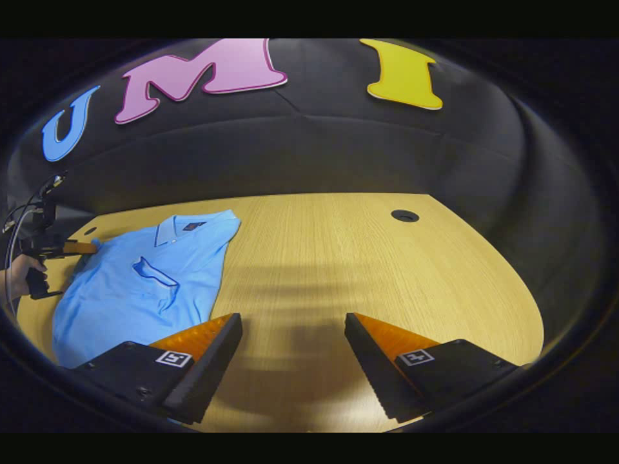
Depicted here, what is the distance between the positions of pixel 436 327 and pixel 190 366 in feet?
0.696

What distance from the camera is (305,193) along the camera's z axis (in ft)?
1.543

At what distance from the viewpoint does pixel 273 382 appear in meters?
0.105

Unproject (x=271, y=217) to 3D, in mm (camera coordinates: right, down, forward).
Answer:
(-69, -30, 352)

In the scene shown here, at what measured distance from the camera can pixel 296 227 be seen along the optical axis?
1.044 ft

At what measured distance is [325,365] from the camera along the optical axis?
12.3cm

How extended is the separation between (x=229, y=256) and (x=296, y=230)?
0.114 m

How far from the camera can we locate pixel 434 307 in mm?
166

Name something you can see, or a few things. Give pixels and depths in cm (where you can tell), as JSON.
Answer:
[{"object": "table", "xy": [369, 277], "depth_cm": 21.5}, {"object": "folded sleeve", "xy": [153, 274]}]

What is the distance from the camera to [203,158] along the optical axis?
1.214 ft

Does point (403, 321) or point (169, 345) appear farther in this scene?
point (403, 321)

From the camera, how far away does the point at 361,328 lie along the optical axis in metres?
0.111

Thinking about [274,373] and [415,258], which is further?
[415,258]

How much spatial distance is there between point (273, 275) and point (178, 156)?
1.305 ft

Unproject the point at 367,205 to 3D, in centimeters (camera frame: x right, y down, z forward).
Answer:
(12.5, -6.5, 40.6)

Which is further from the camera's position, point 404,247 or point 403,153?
point 403,153

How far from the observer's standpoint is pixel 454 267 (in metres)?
0.222

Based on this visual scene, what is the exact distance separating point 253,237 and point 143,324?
0.218 meters
